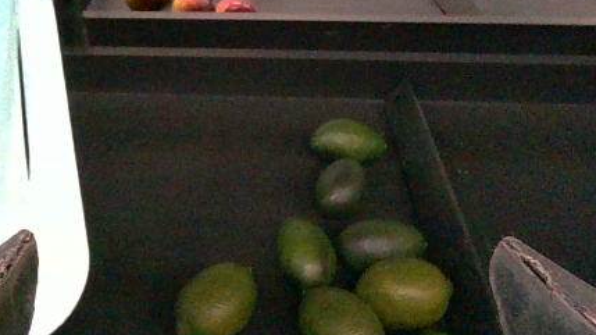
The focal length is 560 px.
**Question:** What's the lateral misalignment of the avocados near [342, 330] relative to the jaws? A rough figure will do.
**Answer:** 4in to the right

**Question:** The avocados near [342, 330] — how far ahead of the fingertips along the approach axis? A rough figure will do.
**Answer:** 10in

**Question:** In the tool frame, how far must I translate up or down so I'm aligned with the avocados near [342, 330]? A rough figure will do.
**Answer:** 12in down

